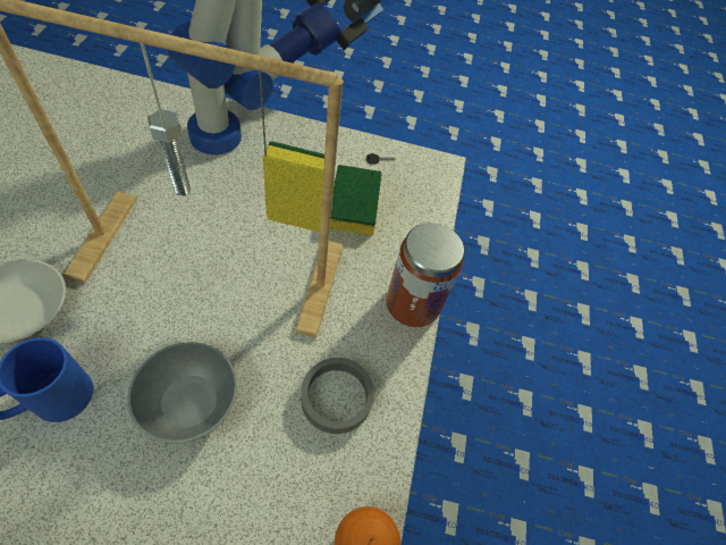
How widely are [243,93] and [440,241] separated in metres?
0.41

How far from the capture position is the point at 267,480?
60.0cm

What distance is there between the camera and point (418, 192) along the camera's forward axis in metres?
0.88

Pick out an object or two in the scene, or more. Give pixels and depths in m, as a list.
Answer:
- sponge [293, 185]: 0.576 m
- bowl [10, 301]: 0.683 m
- jar [424, 274]: 0.620 m

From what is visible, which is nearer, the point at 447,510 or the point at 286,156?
the point at 286,156

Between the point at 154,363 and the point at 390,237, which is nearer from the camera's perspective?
the point at 154,363

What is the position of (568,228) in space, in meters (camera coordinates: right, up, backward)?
(0.749, 0.159, -1.853)

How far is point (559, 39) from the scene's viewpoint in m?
2.54

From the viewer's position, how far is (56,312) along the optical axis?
65.6 cm

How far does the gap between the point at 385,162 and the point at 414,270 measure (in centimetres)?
33.9

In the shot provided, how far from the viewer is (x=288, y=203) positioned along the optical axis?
0.60 metres

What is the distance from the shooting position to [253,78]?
805 mm

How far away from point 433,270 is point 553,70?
2.16 meters

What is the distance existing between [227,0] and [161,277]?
393 millimetres

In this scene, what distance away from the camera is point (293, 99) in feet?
6.79

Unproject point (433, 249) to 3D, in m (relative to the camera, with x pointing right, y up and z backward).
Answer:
(0.087, 0.029, -0.629)

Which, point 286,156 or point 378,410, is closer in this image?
point 286,156

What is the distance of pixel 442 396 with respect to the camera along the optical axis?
1.45m
